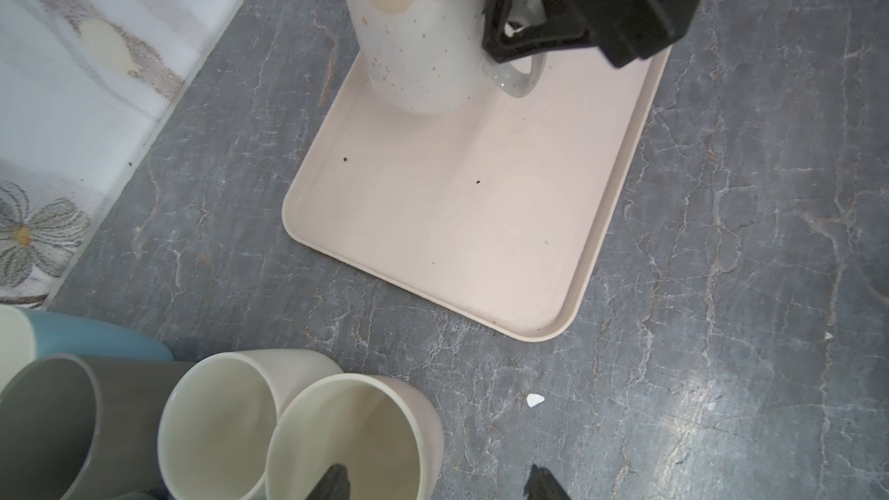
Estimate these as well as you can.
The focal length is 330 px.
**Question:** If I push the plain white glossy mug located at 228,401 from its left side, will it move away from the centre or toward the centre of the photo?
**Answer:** toward the centre

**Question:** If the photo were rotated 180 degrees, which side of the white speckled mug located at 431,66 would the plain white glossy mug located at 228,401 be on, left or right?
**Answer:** right

